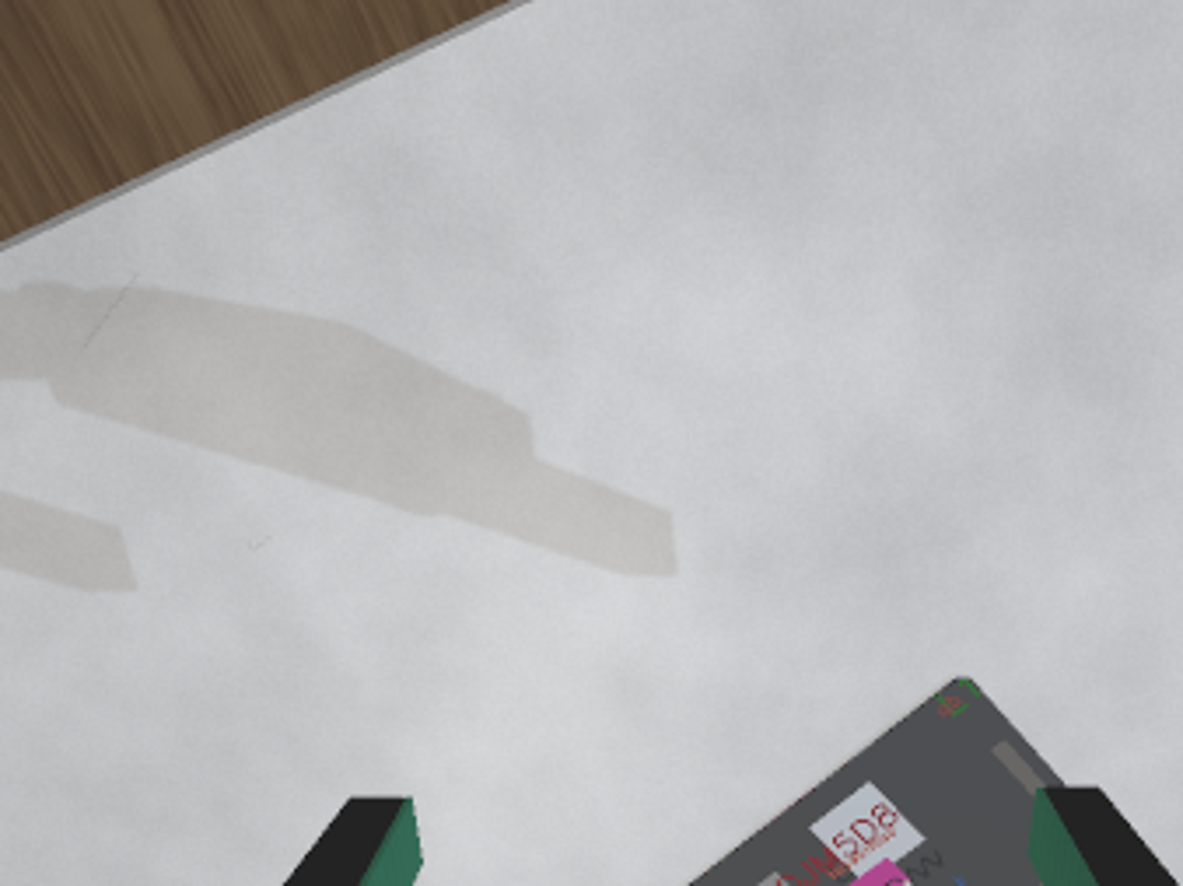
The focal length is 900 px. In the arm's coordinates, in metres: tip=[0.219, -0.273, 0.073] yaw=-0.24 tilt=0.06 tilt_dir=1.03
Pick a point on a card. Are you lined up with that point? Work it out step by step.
Card: pixel (876, 866)
Spot straight below the gripper: (718, 676)
Error right in the picture ~ 0.034 m
Error up in the picture ~ -0.046 m
Picture right, in the arm's axes = (cos(yaw), sin(yaw)) = (cos(-0.24), sin(-0.24)) = (0.971, -0.238)
Picture up, in the arm's axes = (-sin(yaw), cos(yaw)) = (0.238, 0.971)
Move = error right * picture right + error up * picture up = 0.034 * (0.971, -0.238) + (-0.046) * (0.238, 0.971) = (0.022, -0.053) m
New position = tip + move = (0.219, -0.273) + (0.022, -0.053) = (0.241, -0.326) m
Length of the move = sqrt(0.022**2 + (-0.053)**2) = 0.057 m
Lined up (within 0.02 m)? 0.057 >= 0.02, so no
